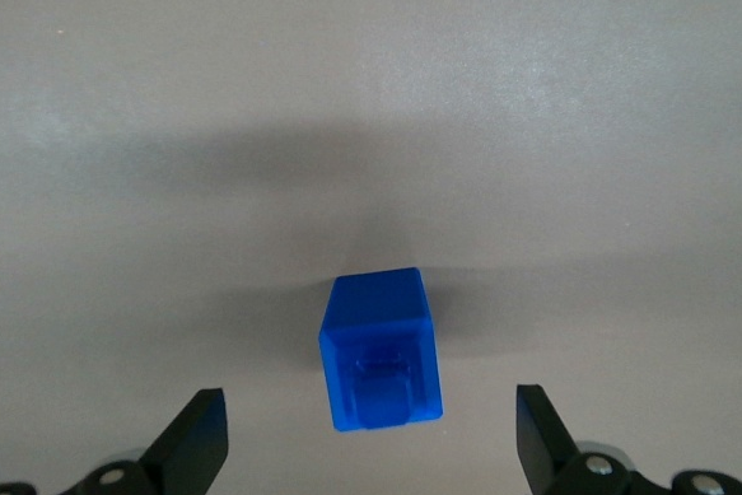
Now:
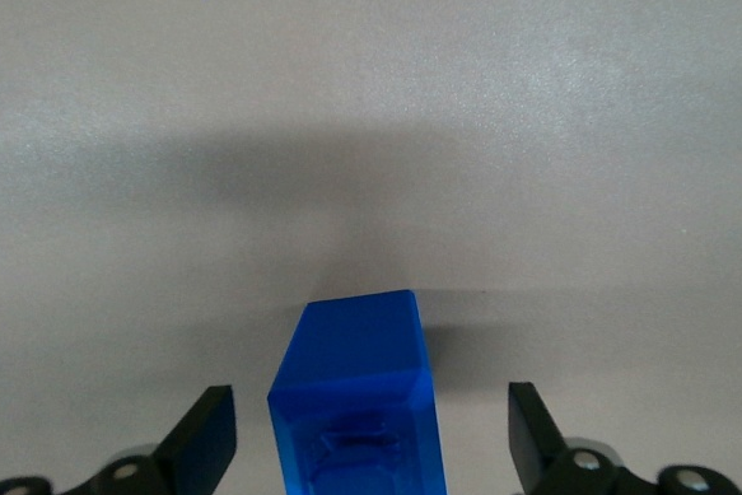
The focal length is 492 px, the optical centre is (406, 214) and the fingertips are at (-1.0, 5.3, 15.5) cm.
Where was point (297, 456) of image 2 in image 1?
[339, 374]
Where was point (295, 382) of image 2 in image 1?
[338, 325]
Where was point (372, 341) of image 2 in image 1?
[389, 301]
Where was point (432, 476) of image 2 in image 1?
[432, 392]
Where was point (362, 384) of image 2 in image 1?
[384, 327]
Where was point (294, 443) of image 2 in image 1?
[337, 366]
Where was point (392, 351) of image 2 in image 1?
[404, 308]
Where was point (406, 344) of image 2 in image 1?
[414, 304]
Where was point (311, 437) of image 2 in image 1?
[349, 362]
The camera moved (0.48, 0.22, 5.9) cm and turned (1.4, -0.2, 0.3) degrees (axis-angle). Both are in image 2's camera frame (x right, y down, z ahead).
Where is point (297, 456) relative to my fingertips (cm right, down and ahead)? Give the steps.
Same point in image 1: (339, 374)
Lens distortion: small
With the camera's turn undone = (339, 374) rotated by (-1.4, 0.2, -0.3) degrees = (341, 388)
Parallax in y = 388 − 456 = -68 px
Pixels from centre = 388 − 214 = 174 px
Depth = (focal length × move down − pixels from centre × move ahead) ÷ parallax = (492 × 0.22 − 174 × 5.9) ÷ (-68) = (108.24 − 1026.6) ÷ (-68) = -918.36 ÷ (-68) = 13.5 cm
Right of the camera = (x − centre x) × depth ÷ focal length = (297 − 406) × 13.5 ÷ 492 = -3.0 cm
Down from the camera = (y − centre y) × depth ÷ focal length = (456 − 214) × 13.5 ÷ 492 = 6.6 cm
Offset = (right, down, depth) − fingertips = (-3.0, 6.6, 13.5) − (-1.0, 5.3, 15.5) = (-2.0, 1.3, -2.0) cm
Between the fingers? maybe
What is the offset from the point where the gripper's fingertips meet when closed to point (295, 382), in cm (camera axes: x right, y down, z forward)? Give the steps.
Same point in image 1: (338, 325)
Lens distortion: small
With the camera's turn undone = (338, 325) rotated by (-1.4, 0.2, -0.3) degrees = (340, 338)
Parallax in x = 340 − 295 = 45 px
Pixels from centre = 340 − 406 = -66 px
Depth = (focal length × move right − pixels from centre × move ahead) ÷ parallax = (492 × 0.48 − (-66) × 5.9) ÷ 45 = (236.16 − (-389.4)) ÷ 45 = 625.56 ÷ 45 = 13.9 cm
Right of the camera = (x − centre x) × depth ÷ focal length = (295 − 406) × 13.9 ÷ 492 = -3.1 cm
Down from the camera = (y − centre y) × depth ÷ focal length = (382 − 214) × 13.9 ÷ 492 = 4.7 cm
Offset = (right, down, depth) − fingertips = (-3.1, 4.7, 13.9) − (-1.0, 5.3, 15.5) = (-2.1, -0.6, -1.6) cm
Between the fingers? maybe
